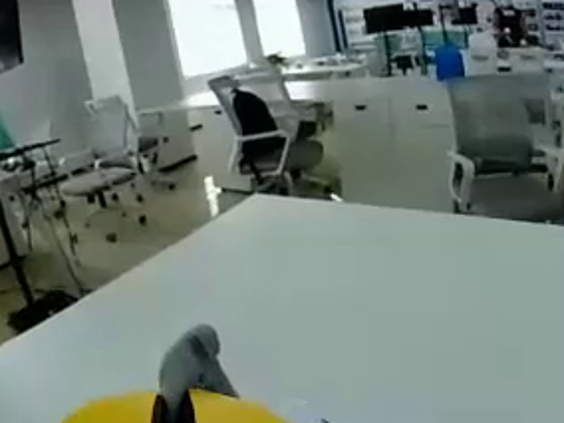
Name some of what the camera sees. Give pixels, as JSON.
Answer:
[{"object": "table", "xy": [539, 318]}]

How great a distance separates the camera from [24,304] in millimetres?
1995

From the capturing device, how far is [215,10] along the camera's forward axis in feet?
17.306

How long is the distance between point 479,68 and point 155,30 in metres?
3.257

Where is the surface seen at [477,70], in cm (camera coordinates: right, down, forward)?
(140.0, -92.0, 256.9)

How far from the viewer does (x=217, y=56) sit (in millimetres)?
5362

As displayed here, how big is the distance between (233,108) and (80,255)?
4.590ft

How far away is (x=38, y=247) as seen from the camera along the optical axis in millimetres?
2751

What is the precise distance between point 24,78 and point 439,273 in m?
4.634

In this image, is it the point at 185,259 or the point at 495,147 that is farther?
the point at 495,147

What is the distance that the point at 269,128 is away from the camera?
8.207 feet

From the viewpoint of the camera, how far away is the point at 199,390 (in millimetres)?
111

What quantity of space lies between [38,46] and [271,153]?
3380 mm

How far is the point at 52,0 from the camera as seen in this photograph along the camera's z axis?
13.116 ft

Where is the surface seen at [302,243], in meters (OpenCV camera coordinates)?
(0.041, 0.060, 0.814)

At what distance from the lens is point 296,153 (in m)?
2.404

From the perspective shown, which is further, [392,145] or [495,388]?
[392,145]

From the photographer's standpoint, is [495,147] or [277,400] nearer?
[277,400]
